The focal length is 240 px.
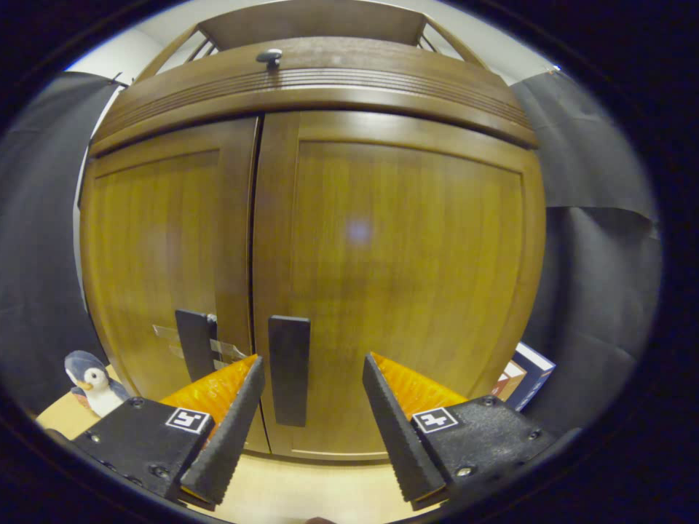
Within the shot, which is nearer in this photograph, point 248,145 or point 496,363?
point 248,145

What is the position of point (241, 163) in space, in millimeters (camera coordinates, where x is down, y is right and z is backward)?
(-92, -84, -158)

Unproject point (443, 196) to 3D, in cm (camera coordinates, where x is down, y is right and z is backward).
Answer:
(-5.9, 7.7, -17.2)

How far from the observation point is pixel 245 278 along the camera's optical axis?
17.4cm

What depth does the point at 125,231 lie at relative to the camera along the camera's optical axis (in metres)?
0.156

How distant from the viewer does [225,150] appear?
0.153 metres

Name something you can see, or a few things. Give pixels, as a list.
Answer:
- pale wooden floor (296,491)
- book (529,375)
- small penguin toy (91,380)

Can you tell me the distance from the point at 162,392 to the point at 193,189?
32.3cm

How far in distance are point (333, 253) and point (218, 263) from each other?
96 millimetres

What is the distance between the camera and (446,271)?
0.183m

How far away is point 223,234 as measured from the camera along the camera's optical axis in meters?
0.167

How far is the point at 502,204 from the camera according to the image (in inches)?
6.83

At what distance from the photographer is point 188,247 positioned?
16.7cm

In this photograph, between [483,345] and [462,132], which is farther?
[483,345]

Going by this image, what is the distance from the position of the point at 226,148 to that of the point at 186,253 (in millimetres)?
111

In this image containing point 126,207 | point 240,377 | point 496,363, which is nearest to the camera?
point 240,377

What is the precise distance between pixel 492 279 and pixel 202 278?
0.856 ft

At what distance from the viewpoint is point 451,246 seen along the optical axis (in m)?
0.180
